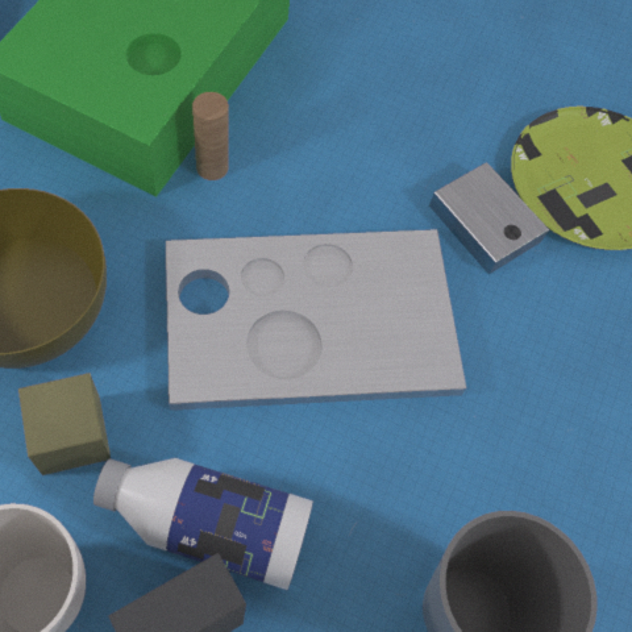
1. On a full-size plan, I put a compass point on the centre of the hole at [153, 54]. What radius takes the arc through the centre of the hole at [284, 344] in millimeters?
237 mm.
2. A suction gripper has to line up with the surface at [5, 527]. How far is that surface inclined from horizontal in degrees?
84°.
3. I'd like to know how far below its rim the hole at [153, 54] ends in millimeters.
10 mm.
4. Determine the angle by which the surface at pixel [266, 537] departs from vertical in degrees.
74°.
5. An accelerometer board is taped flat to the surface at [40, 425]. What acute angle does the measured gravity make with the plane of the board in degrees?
90°.
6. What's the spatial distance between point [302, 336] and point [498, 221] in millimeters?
176 mm.
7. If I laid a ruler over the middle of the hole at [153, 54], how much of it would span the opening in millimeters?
42 mm.
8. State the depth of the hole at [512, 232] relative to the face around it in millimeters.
11 mm.
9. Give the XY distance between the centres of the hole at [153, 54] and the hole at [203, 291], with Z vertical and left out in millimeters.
180 mm.
